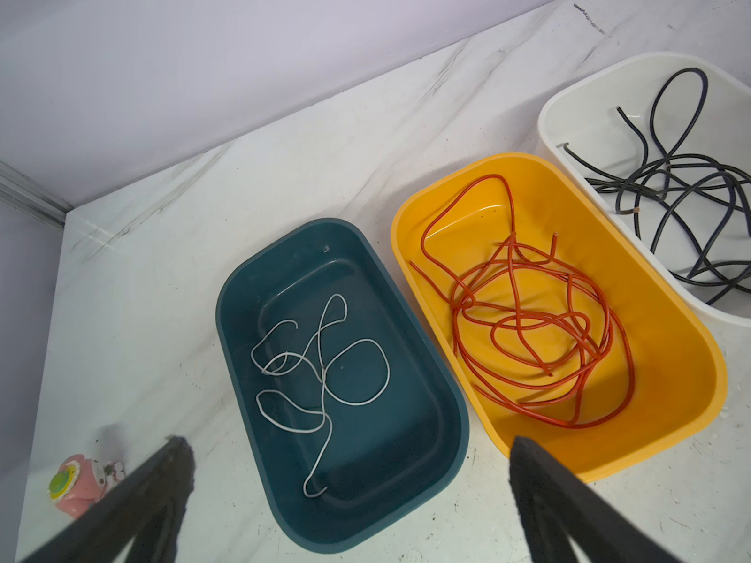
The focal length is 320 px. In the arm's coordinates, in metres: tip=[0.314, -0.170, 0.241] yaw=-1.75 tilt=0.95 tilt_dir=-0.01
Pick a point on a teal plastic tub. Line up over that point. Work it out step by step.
Teal plastic tub: at (395, 454)
Where the gripper would land: (406, 452)
Offset right in the image ≈ -0.010 m
Offset up in the image ≈ -0.002 m
Image right, in the arm's axes = (cos(yaw), sin(yaw)) = (cos(-1.75), sin(-1.75)) = (-0.178, -0.984)
Image up, in the arm's axes = (-sin(yaw), cos(yaw)) = (0.984, -0.178)
Move = offset right · image right + offset up · image up = -0.010 · (-0.178, -0.984) + (-0.002) · (0.984, -0.178) = (0.000, 0.010) m
Target = tip + move = (0.314, -0.170) + (0.000, 0.010) = (0.314, -0.160) m
Length of the move = √(0.000² + 0.010²) = 0.010 m
Lined up already (within 0.02 m)? 0.010 < 0.02, so yes
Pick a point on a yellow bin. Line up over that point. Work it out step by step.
Yellow bin: at (679, 364)
Where the gripper would land: (406, 452)
Offset right in the image ≈ 0.206 m
Offset up in the image ≈ 0.053 m
Image right, in the arm's axes = (cos(yaw), sin(yaw)) = (cos(-1.75), sin(-1.75)) = (-0.178, -0.984)
Image up, in the arm's axes = (-sin(yaw), cos(yaw)) = (0.984, -0.178)
Move = offset right · image right + offset up · image up = 0.206 · (-0.178, -0.984) + 0.053 · (0.984, -0.178) = (0.015, -0.212) m
Target = tip + move = (0.314, -0.170) + (0.015, -0.212) = (0.329, -0.382) m
Length of the move = √(0.015² + (-0.212)²) = 0.213 m
Lined up already (within 0.02 m)? 0.213 ≥ 0.02, so no
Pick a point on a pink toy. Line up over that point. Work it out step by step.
Pink toy: at (82, 482)
Where the gripper would land: (406, 452)
Offset right in the image ≈ -0.299 m
Offset up in the image ≈ -0.023 m
Image right, in the arm's axes = (cos(yaw), sin(yaw)) = (cos(-1.75), sin(-1.75)) = (-0.178, -0.984)
Image up, in the arm's axes = (-sin(yaw), cos(yaw)) = (0.984, -0.178)
Move = offset right · image right + offset up · image up = -0.299 · (-0.178, -0.984) + (-0.023) · (0.984, -0.178) = (0.031, 0.298) m
Target = tip + move = (0.314, -0.170) + (0.031, 0.298) = (0.345, 0.128) m
Length of the move = √(0.031² + 0.298²) = 0.300 m
Lined up already (within 0.02 m)? 0.300 ≥ 0.02, so no
